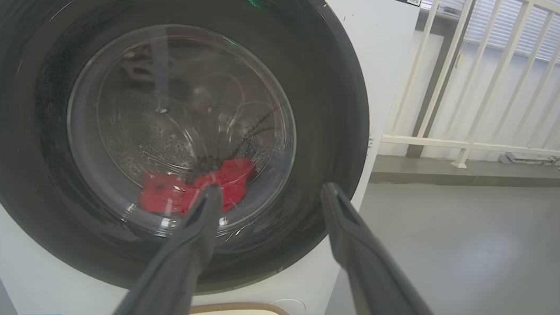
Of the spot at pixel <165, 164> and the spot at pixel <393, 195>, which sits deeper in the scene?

That would be the spot at pixel <393, 195>.

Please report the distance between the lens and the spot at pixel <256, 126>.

0.422 m.

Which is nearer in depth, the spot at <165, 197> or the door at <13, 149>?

That would be the door.

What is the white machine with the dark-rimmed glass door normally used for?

Washing or drying laundry

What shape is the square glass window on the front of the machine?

The window is round, not square.

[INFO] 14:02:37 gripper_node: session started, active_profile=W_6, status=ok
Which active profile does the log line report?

The log line reports the active profile as W_6.

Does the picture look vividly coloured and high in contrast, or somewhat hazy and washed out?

The picture looks somewhat hazy and washed out.

